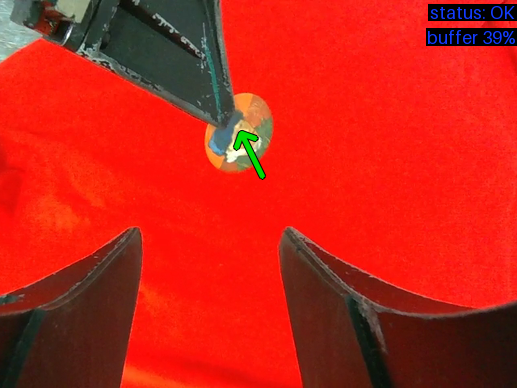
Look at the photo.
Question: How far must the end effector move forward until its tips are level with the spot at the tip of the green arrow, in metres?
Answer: Approximately 0.060 meters

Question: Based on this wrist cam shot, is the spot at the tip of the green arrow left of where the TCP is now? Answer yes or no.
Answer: No

